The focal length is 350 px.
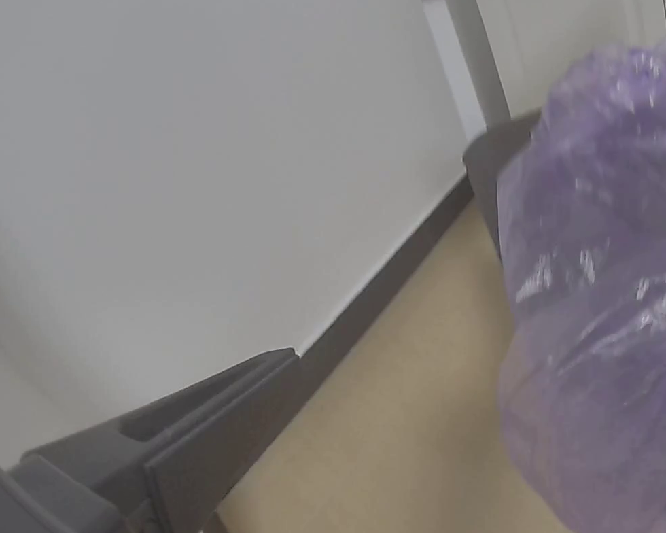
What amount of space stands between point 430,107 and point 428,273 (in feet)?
1.465

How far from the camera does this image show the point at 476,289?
0.756 m

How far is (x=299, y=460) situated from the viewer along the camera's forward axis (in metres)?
0.683

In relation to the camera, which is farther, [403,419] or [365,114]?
[365,114]

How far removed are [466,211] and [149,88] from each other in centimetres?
85.6

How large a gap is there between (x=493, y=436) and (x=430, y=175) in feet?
2.134

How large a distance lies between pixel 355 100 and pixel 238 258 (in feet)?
1.334

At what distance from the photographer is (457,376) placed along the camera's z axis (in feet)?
2.072

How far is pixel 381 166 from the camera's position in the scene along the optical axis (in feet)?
2.628

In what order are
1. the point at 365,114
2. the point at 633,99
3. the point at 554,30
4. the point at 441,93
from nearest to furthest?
the point at 633,99, the point at 554,30, the point at 365,114, the point at 441,93

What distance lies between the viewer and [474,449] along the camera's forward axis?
1.696 ft

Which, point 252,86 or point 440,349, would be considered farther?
point 440,349

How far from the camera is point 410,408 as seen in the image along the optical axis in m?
0.638

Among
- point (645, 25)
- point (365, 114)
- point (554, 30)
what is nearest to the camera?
point (645, 25)

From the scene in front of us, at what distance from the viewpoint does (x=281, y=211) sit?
2.262 ft

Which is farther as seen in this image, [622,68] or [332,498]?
[332,498]

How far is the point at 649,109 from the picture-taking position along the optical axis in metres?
0.126

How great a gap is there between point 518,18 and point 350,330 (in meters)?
0.786

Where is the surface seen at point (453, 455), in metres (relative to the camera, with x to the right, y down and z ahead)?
(0.171, 0.313, 0.530)

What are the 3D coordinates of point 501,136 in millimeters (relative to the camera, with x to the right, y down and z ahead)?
(162, -126, 301)

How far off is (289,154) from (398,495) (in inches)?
24.42

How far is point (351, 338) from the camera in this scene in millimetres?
825

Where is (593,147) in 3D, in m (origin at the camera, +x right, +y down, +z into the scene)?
(0.137, -0.060, 0.145)
